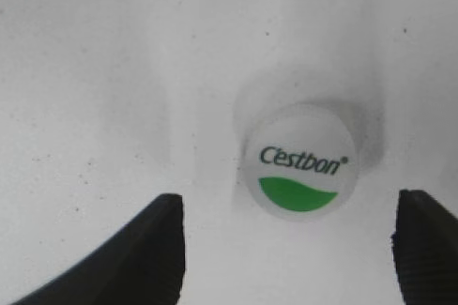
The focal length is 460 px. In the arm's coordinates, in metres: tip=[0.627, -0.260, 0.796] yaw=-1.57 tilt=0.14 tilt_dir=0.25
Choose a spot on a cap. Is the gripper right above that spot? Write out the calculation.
Cap: at (296, 160)
Spot straight below the gripper: (292, 227)
Offset right in the image ≈ 0.001 m
Offset up in the image ≈ 0.019 m
Image right, in the arm's axes = (cos(yaw), sin(yaw)) = (cos(-1.57), sin(-1.57)) = (0.001, -1.000)
Image up, in the arm's axes = (-sin(yaw), cos(yaw)) = (1.000, 0.001)
Move = offset right * image right + offset up * image up = 0.001 * (0.001, -1.000) + 0.019 * (1.000, 0.001) = (0.019, -0.001) m
Target = tip + move = (0.627, -0.260) + (0.019, -0.001) = (0.646, -0.261) m
Distance to move = sqrt(0.019^2 + (-0.001)^2) = 0.019 m
Lined up (within 0.02 m)? 0.019 < 0.02, so yes
